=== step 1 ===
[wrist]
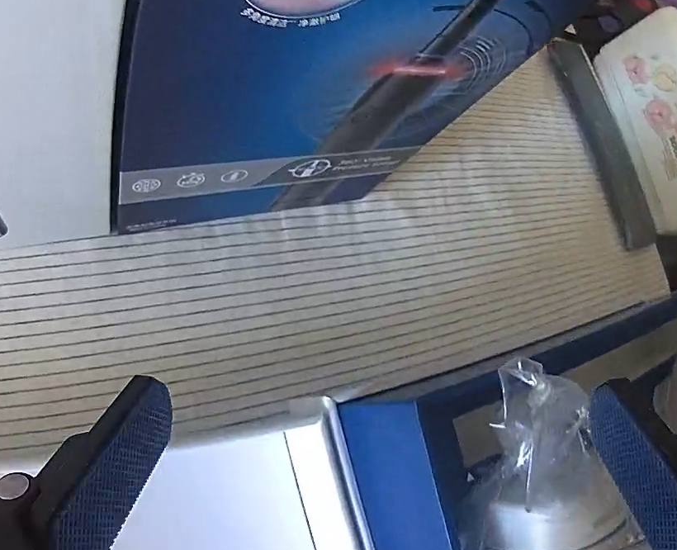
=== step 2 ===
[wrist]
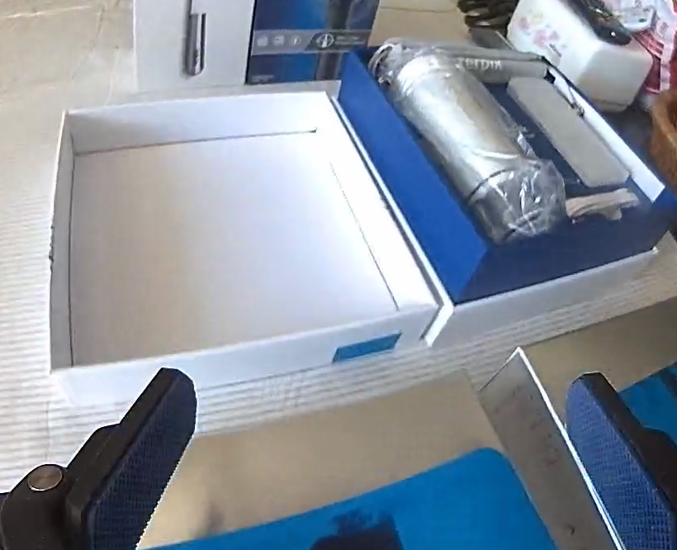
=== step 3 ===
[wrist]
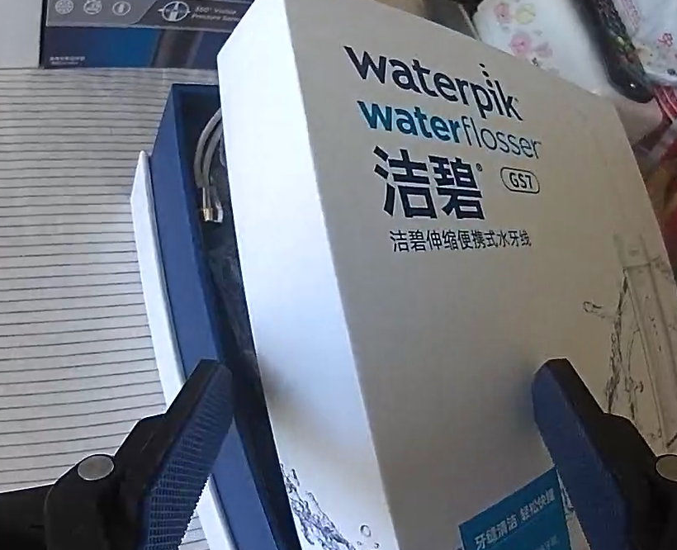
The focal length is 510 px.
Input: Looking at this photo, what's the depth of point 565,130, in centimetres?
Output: It's roughly 16.8 centimeters from the lens.
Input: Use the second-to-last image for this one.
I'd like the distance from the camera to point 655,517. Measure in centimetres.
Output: Maybe 6.6 centimeters.
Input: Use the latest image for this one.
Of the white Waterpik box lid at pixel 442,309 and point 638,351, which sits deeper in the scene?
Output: The more distant is point 638,351.
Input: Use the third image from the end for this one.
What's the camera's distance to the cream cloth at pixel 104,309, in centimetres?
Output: 17.6 centimeters from the camera.
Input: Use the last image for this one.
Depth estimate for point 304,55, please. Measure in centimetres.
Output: I'd estimate 10.5 centimeters.
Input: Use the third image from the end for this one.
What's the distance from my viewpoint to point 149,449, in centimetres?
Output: Roughly 10.0 centimeters from the viewpoint.
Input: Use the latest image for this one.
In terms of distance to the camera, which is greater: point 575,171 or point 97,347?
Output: I'd go with point 97,347.
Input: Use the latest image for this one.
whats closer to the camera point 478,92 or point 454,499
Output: That would be point 454,499.
